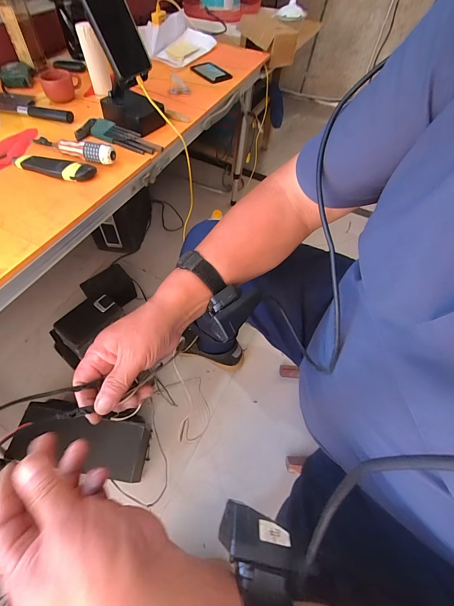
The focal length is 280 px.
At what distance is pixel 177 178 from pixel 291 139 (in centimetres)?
71.4

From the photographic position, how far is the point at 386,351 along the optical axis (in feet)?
0.77

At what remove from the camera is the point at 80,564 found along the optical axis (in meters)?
0.17

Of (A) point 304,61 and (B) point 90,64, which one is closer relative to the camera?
(B) point 90,64

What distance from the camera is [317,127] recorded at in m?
1.55

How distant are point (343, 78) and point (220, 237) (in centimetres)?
176.5

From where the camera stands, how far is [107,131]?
0.49 m

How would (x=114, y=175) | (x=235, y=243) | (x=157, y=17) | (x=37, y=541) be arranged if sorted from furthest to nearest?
(x=157, y=17) > (x=114, y=175) > (x=235, y=243) > (x=37, y=541)

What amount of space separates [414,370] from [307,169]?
20.6 centimetres

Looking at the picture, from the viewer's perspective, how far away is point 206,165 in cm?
126.7

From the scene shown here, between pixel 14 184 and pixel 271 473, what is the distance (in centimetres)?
82.2

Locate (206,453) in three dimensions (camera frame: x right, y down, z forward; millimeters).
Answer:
(-60, 370, 727)

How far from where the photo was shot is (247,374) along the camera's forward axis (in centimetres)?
83.8

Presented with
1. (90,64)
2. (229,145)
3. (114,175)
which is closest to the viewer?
(114,175)

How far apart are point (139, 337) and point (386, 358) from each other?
0.702ft

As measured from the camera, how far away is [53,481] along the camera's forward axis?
0.652ft

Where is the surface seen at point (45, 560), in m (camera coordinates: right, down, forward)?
(-0.113, 0.155, 0.171)

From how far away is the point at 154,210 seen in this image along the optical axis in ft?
3.51

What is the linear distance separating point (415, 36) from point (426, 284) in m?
0.17

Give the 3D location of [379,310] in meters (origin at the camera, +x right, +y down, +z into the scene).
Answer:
(0.121, 0.003, 0.244)

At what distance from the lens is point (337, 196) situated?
0.28m

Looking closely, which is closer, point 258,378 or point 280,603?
point 280,603

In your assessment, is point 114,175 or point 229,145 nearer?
point 114,175
